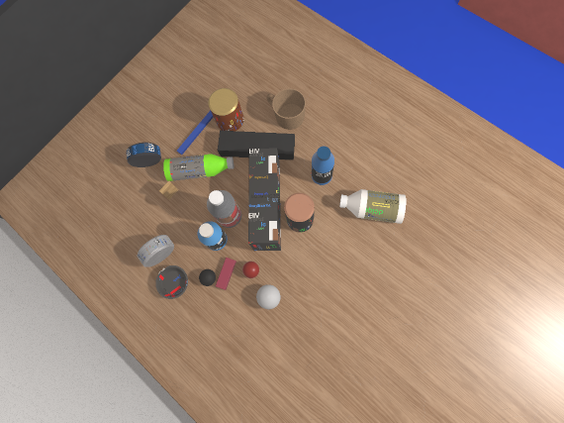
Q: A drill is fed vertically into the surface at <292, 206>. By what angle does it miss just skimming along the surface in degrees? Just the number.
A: 89
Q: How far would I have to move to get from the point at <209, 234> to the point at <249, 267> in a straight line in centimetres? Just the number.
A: 13
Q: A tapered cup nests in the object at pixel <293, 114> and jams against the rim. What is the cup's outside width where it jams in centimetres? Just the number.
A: 8
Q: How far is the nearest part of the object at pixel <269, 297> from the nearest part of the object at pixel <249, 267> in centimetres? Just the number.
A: 3
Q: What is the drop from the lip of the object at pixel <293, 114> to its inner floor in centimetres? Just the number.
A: 7
